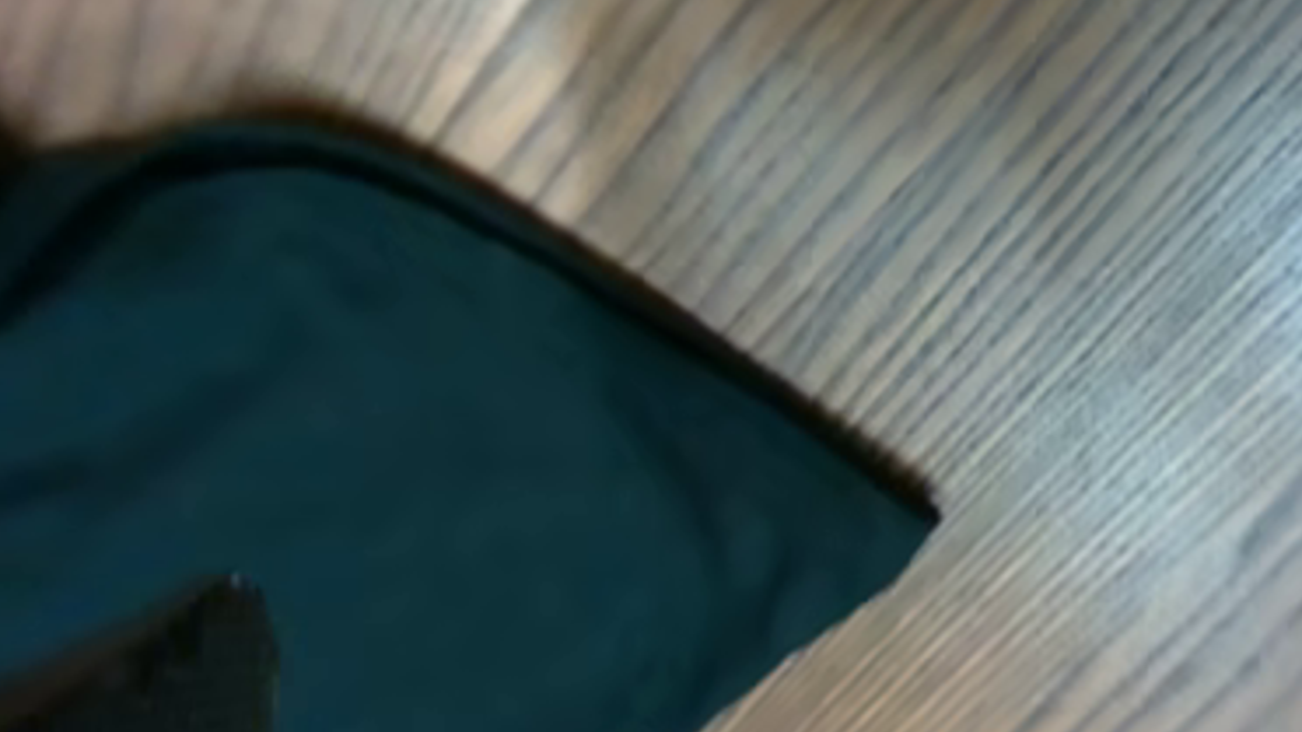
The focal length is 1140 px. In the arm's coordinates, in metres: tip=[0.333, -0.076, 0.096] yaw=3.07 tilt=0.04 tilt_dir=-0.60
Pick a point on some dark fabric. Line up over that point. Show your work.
Dark fabric: at (92, 376)
Going straight down, the gripper lands at: (827, 178)
Error right in the picture ≈ -0.139 m
Error up in the picture ≈ -0.043 m
Picture right, in the arm's axes = (cos(yaw), sin(yaw)) = (cos(3.07), sin(3.07)) = (-0.997, 0.072)
Picture up, in the arm's axes = (-sin(yaw), cos(yaw)) = (-0.072, -0.997)
Move = error right × picture right + error up × picture up = -0.139 × (-0.997, 0.072) + (-0.043) × (-0.072, -0.997) = (0.142, 0.033) m
Goal = tip + move = (0.333, -0.076) + (0.142, 0.033) = (0.475, -0.043) m
Length of the move = √(0.142² + 0.033²) = 0.146 m
Lined up to begin with (within 0.02 m)? 0.146 ≥ 0.02, so no
